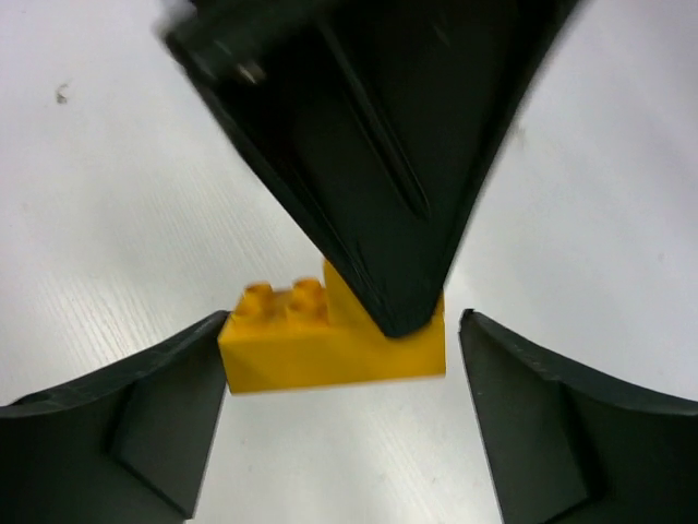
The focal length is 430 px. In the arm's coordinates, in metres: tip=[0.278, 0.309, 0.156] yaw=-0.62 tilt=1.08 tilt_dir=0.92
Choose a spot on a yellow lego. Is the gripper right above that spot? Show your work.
Yellow lego: pixel (309, 335)
Spot straight below the gripper: (345, 320)
Error right in the picture ≈ -0.011 m
Error up in the picture ≈ -0.007 m
Picture right, in the arm's axes = (cos(yaw), sin(yaw)) = (cos(-0.62), sin(-0.62)) = (0.814, -0.581)
Picture up, in the arm's axes = (-sin(yaw), cos(yaw)) = (0.581, 0.814)
Move = error right × picture right + error up × picture up = -0.011 × (0.814, -0.581) + (-0.007) × (0.581, 0.814) = (-0.013, 0.001) m
Goal = tip + move = (0.278, 0.309) + (-0.013, 0.001) = (0.265, 0.310) m
Length of the move = √((-0.013)² + 0.001²) = 0.013 m
Lined up (within 0.02 m)? 0.013 < 0.02, so yes
